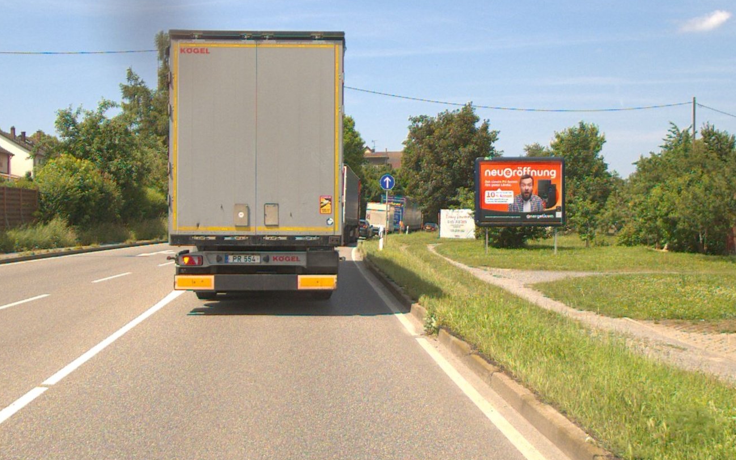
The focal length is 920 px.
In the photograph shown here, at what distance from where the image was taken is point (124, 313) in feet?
43.9

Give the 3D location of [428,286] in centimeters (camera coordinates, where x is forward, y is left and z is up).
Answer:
(1599, -104, -94)

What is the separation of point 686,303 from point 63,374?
13.7 meters

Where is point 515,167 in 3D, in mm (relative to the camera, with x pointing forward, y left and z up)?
(39827, -6333, 2591)

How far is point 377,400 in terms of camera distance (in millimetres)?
7474

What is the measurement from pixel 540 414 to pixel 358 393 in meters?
1.73

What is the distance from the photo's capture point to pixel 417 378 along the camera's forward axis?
27.7ft

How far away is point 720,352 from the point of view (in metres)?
13.5

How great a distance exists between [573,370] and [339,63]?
6.83 meters

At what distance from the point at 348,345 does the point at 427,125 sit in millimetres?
61515

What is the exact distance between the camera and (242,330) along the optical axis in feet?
38.3

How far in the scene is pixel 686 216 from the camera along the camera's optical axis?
37370 mm

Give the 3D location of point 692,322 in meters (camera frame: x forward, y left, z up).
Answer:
(16.79, -5.81, -1.58)

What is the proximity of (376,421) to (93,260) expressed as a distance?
21.5 m

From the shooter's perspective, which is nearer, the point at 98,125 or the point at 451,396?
the point at 451,396

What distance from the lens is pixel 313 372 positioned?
8.91 metres

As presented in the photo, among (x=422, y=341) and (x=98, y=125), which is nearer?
(x=422, y=341)

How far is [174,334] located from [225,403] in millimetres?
4184

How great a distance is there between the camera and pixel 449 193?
205 ft

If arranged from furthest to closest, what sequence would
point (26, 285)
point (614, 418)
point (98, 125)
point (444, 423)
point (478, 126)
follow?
point (478, 126), point (98, 125), point (26, 285), point (444, 423), point (614, 418)

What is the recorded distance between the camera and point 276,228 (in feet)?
43.0

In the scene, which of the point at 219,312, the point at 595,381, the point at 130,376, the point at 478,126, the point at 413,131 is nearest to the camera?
the point at 595,381

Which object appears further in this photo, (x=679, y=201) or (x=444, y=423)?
(x=679, y=201)
